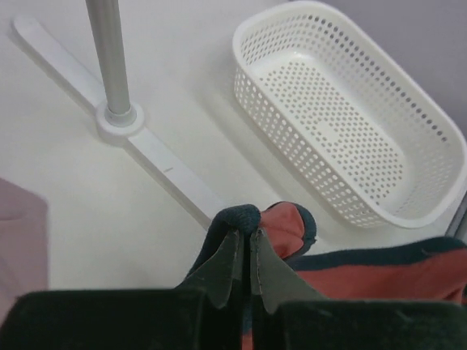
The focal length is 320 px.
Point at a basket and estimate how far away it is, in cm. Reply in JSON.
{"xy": [357, 127], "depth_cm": 53.0}
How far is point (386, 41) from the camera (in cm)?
59.7
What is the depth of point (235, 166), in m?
0.43
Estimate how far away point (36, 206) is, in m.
0.33
